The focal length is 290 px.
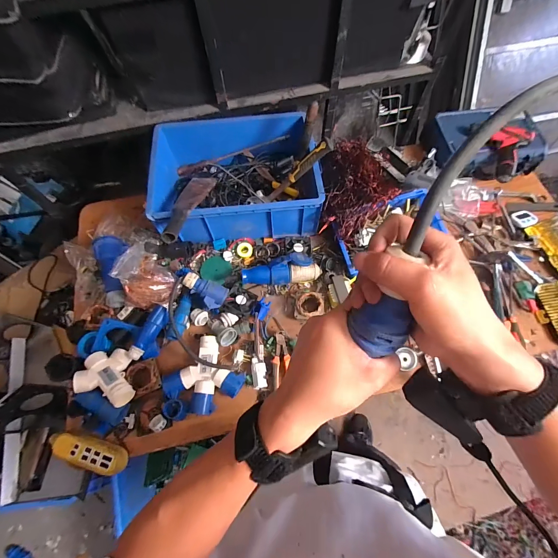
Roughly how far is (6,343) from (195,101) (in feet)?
3.446

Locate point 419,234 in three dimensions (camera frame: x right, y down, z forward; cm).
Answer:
(10.2, -3.2, 20.9)

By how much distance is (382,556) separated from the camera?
0.899 ft

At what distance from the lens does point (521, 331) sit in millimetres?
819

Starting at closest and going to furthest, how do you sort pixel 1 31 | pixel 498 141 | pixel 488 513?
pixel 1 31
pixel 498 141
pixel 488 513

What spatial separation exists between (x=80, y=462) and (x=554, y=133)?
2.912 meters

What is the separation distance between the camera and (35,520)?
48.00 inches

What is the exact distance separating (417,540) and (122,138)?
1979mm

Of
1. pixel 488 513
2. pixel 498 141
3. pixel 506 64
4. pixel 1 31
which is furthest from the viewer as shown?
pixel 506 64

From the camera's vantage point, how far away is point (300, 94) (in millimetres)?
964

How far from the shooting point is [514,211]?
0.994 metres

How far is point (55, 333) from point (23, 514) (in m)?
0.818

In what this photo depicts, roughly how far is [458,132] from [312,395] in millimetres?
1142

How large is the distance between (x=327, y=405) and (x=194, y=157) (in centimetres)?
102.5

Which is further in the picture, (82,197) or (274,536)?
(82,197)

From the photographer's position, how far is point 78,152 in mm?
1577

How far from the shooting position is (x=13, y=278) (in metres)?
1.255

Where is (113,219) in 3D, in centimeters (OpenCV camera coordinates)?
(-55.5, -20.1, 98.7)

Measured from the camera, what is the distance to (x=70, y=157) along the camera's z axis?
1559 millimetres

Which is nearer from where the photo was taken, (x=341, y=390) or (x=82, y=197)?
(x=341, y=390)

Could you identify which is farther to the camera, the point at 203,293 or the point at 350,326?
the point at 203,293

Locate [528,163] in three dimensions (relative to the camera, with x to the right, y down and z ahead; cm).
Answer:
(85.7, -39.8, 98.4)

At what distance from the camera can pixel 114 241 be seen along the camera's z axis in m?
0.886
